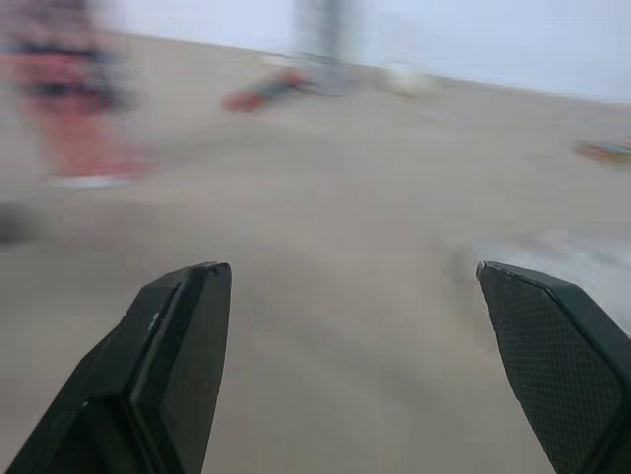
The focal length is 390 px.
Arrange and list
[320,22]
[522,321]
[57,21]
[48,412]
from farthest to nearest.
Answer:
[320,22] → [57,21] → [522,321] → [48,412]

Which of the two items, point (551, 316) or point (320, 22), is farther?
point (320, 22)

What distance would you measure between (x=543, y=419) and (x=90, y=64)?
0.292 m

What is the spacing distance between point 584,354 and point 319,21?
0.435 meters

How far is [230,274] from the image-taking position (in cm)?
9.9

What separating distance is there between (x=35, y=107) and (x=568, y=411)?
1.045 ft

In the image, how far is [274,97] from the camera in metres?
0.447

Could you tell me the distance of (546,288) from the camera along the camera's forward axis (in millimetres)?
74

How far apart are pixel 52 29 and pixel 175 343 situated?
0.252 m

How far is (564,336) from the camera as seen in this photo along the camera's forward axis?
68mm

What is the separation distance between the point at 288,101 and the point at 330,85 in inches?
2.24

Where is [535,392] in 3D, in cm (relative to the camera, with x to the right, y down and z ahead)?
(4.3, 3.1, 7.6)

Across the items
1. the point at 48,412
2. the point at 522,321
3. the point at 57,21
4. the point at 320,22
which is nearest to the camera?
the point at 48,412

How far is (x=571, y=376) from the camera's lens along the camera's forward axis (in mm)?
66

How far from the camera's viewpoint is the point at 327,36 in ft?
1.389

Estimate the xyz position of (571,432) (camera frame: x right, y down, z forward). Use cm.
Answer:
(4.3, 3.3, 6.5)

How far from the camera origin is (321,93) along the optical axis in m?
0.460

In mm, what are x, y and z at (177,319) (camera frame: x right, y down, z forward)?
(-24, 14, 66)

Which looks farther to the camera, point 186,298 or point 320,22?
point 320,22

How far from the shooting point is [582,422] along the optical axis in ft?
0.207

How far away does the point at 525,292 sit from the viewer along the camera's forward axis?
0.262 feet

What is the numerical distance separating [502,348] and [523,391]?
0.012m

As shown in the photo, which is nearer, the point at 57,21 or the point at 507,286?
the point at 507,286
